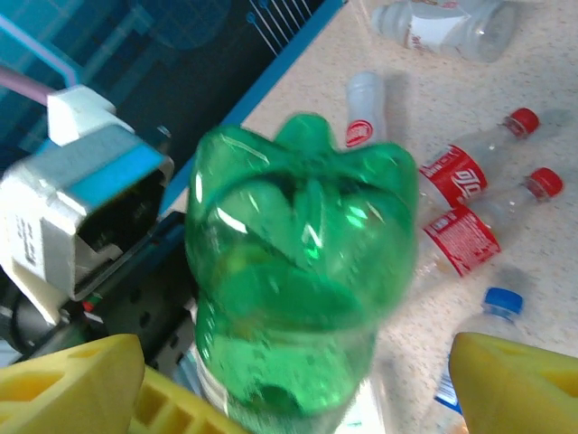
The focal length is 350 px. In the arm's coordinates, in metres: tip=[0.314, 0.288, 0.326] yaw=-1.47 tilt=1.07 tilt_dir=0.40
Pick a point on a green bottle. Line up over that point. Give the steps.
Green bottle: pixel (302, 237)
Going straight down, the gripper lands at: (445, 403)
Error right in the image ≈ 0.012 m, after correcting for the viewing angle (in raw pixels, the point is left of the landing spot)
Error up in the image ≈ 0.022 m
Image right, in the arm's axes = (cos(yaw), sin(yaw)) = (cos(-1.47), sin(-1.47)) = (0.101, -0.995)
Image up, in the arm's axes = (-sin(yaw), cos(yaw)) = (0.995, 0.101)
Move = error right · image right + error up · image up = 0.012 · (0.101, -0.995) + 0.022 · (0.995, 0.101) = (0.023, -0.010) m
Target = tip + move = (0.314, 0.288) + (0.023, -0.010) = (0.337, 0.278) m
Distance to move = √(0.023² + (-0.010)²) = 0.025 m
Lined up before the move (within 0.02 m)? 0.025 ≥ 0.02, so no
